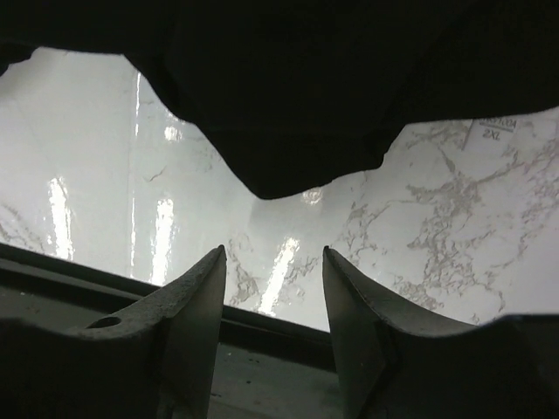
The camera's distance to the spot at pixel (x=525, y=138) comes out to 13.7 cm.
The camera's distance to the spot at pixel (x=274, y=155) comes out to 13.7 cm.
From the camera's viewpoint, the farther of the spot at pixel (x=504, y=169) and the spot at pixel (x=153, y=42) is the spot at pixel (x=504, y=169).
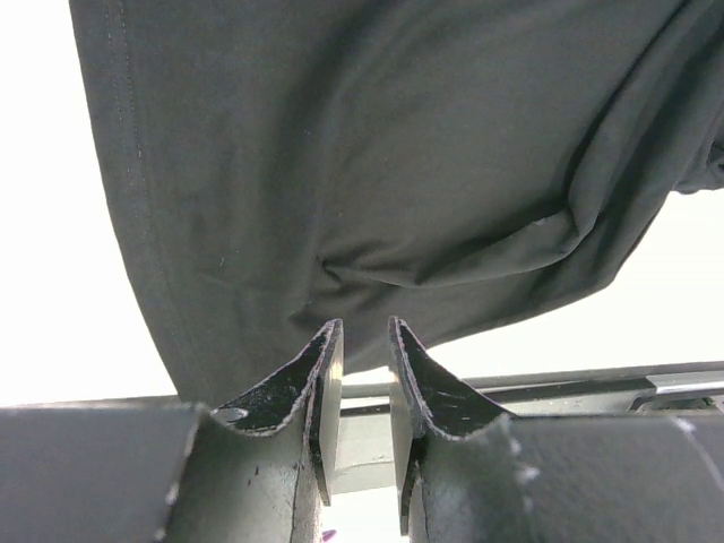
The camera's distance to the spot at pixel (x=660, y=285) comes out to 41.3 cm.
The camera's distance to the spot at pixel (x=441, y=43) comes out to 24.2 cm.
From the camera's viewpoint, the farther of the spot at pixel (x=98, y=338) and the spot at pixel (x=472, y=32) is the spot at pixel (x=98, y=338).
